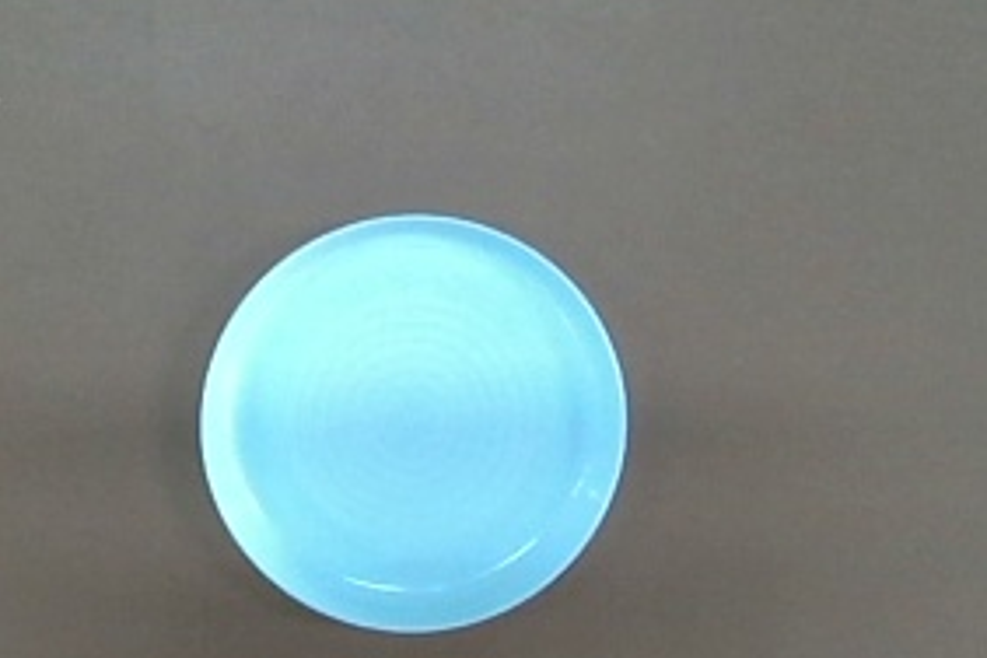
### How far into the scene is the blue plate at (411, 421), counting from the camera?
approx. 0.600m

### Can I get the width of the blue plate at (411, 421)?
approx. 0.183m

